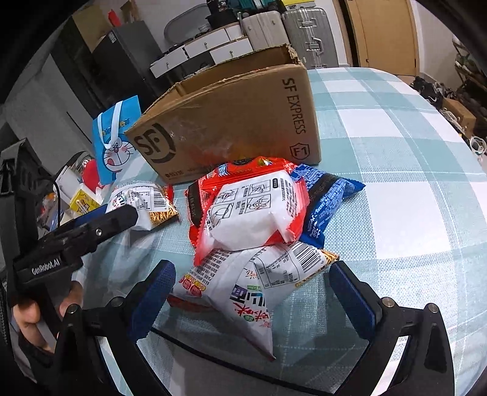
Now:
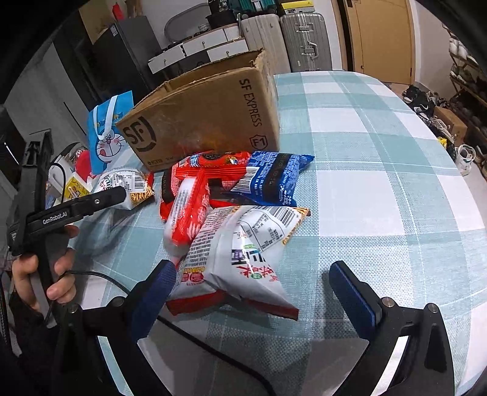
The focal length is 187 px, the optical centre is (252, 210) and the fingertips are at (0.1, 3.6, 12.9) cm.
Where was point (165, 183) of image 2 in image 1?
[192, 202]
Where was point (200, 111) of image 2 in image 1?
[231, 115]
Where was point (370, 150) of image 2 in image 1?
[410, 158]
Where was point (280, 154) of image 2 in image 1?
[325, 174]
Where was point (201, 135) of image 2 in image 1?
[231, 143]
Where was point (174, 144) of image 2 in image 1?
[197, 154]
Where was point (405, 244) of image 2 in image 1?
[451, 259]
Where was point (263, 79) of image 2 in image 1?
[307, 79]
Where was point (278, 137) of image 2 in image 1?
[319, 145]
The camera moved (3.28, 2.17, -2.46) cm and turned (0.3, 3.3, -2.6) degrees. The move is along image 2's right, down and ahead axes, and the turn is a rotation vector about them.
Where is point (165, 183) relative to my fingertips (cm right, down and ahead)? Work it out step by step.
Match in image 1: (192, 202)
Lens distortion: too large to triangulate
Depth by eye ≈ 19.9 cm
Right of the camera ≈ -10.2 cm
Down from the camera ≈ -3.2 cm
Offset = (right, down, depth) − fingertips = (-10.2, -3.2, 19.9) − (0.1, 3.6, 12.9) = (-10.3, -6.8, 7.0) cm
Between the fingers? no
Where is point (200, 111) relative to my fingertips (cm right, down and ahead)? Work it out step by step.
Match in image 1: (231, 115)
Lens distortion: too large to triangulate
Depth by eye ≈ 17.7 cm
Right of the camera ≈ -5.7 cm
Down from the camera ≈ -10.8 cm
Offset = (right, down, depth) − fingertips = (-5.7, -10.8, 17.7) − (0.1, 3.6, 12.9) = (-5.8, -14.4, 4.8) cm
Between the fingers? no
